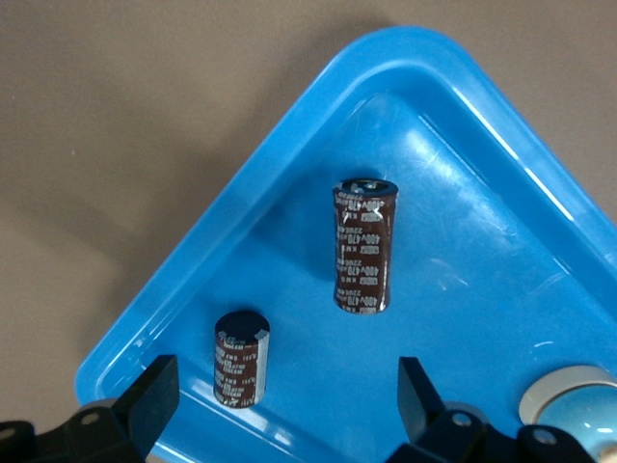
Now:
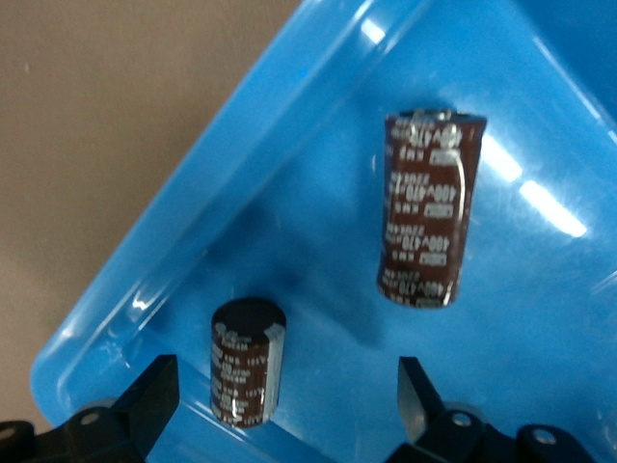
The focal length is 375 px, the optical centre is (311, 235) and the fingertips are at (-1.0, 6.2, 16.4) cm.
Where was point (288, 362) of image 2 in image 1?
[272, 358]
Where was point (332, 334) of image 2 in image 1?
[303, 335]
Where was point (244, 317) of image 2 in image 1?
[239, 326]
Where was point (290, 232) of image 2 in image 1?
[271, 262]
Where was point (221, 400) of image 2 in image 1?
[223, 388]
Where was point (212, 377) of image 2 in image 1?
[215, 371]
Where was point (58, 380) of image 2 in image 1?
[96, 381]
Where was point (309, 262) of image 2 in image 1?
[285, 283]
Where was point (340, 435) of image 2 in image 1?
[315, 414]
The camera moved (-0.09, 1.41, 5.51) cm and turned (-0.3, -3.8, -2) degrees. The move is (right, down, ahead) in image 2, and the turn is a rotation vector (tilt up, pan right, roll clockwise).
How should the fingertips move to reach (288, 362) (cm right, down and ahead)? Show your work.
Same point in image 1: (272, 358)
Lens distortion: small
Without the rotation = (272, 358) rotated by (0.3, 3.8, 2) degrees = (293, 354)
Parallax in y = 354 − 362 = -8 px, too small to triangulate
Depth ≈ 17.5 cm
Right of the camera = (x − centre x) × depth / focal length = (288 − 311) × 17.5 / 375 = -1.1 cm
Down from the camera = (y − centre y) × depth / focal length = (362 − 235) × 17.5 / 375 = 5.9 cm
From the fingertips = (right, down, depth) − fingertips = (-1.1, 5.9, 17.5) − (-1.0, 6.2, 16.4) = (-0.1, -0.3, 1.1) cm
Would the fingertips close on that exact spot? maybe
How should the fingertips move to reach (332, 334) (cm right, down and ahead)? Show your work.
Same point in image 1: (303, 335)
Lens distortion: small
Without the rotation = (303, 335) rotated by (0.3, 3.8, 2) degrees = (324, 333)
Parallax in x = 324 − 332 = -8 px, too small to triangulate
Depth ≈ 16.6 cm
Right of the camera = (x − centre x) × depth / focal length = (332 − 311) × 16.6 / 375 = 0.9 cm
Down from the camera = (y − centre y) × depth / focal length = (334 − 235) × 16.6 / 375 = 4.4 cm
From the fingertips = (right, down, depth) − fingertips = (0.9, 4.4, 16.6) − (-1.0, 6.2, 16.4) = (1.9, -1.8, 0.2) cm
Would the fingertips close on that exact spot? maybe
